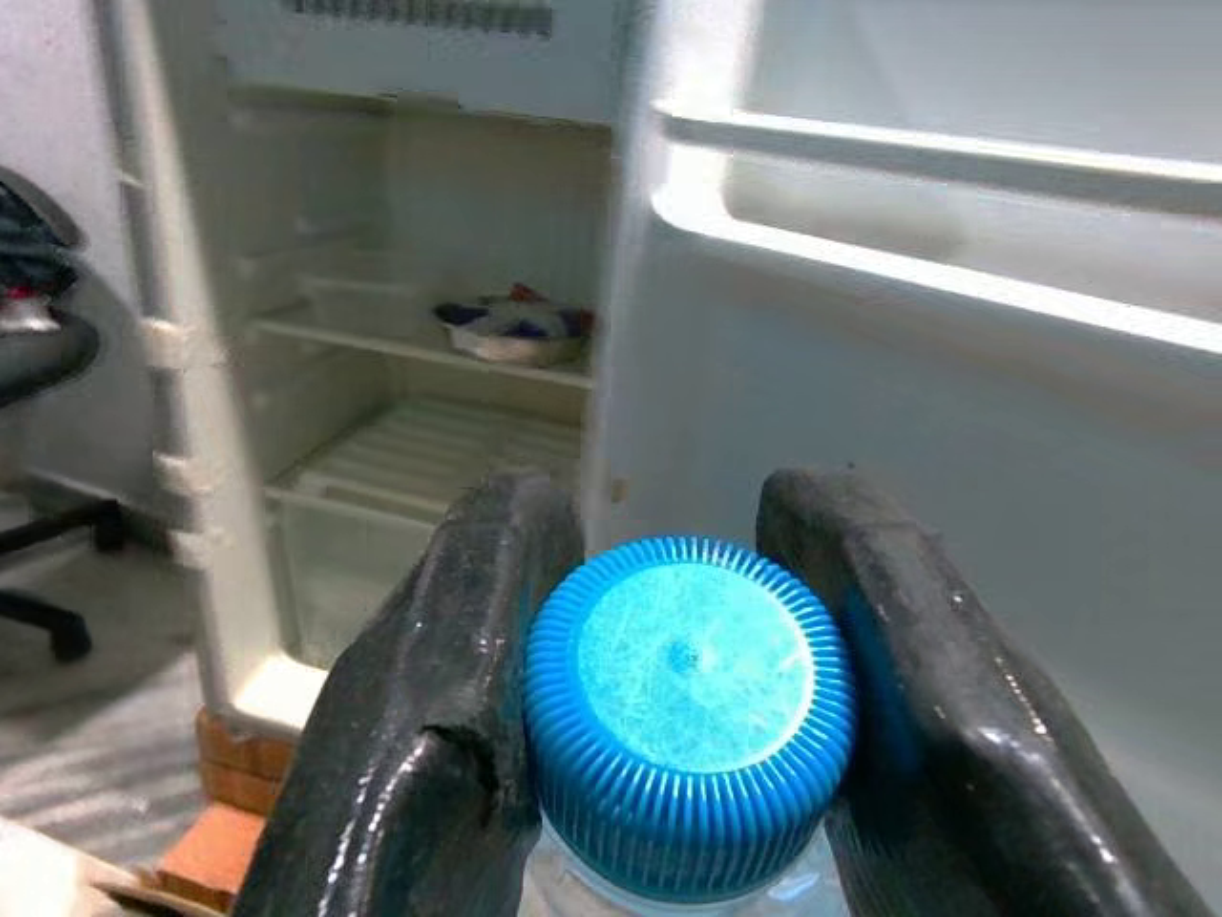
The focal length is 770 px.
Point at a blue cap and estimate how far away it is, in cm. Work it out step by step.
Location: (688, 705)
Edge pixels: (527, 721), (854, 721)
Apparent size = 854 - 527 = 327 px
Physical size: about 2.9 cm
Distance = focal length * physical size / apparent size = 770 * 2.9 / 327 = 6.8 cm
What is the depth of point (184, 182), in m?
0.63
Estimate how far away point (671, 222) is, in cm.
36.9
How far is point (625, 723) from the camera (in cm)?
6.6
